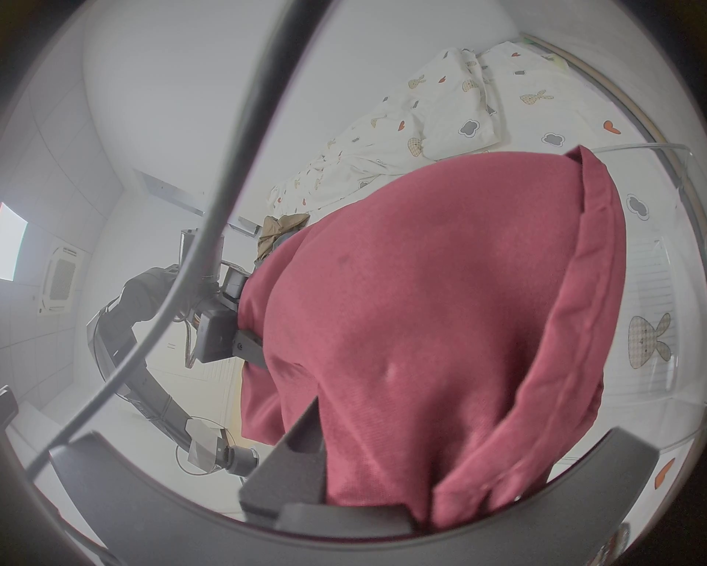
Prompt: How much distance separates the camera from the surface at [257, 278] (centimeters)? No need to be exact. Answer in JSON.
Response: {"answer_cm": 17}

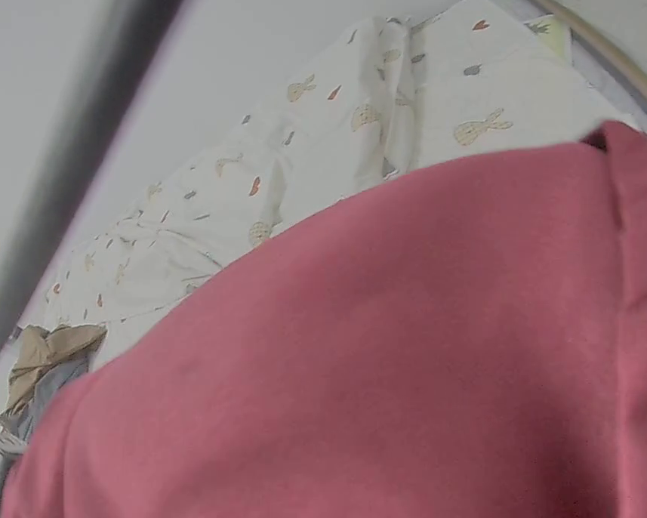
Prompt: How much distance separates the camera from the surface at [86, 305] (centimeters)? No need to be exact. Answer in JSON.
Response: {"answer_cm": 120}

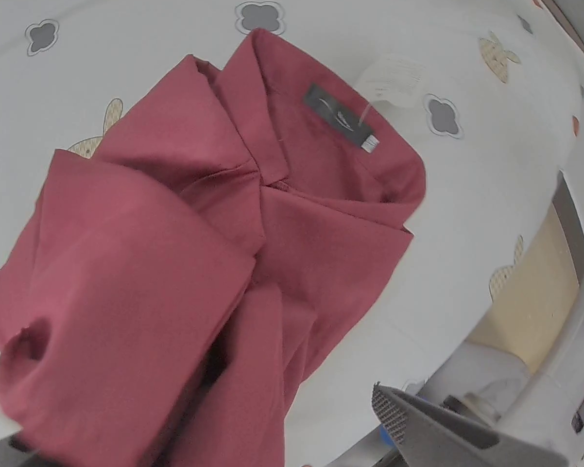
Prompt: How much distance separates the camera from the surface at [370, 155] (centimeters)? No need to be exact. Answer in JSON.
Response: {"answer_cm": 17}

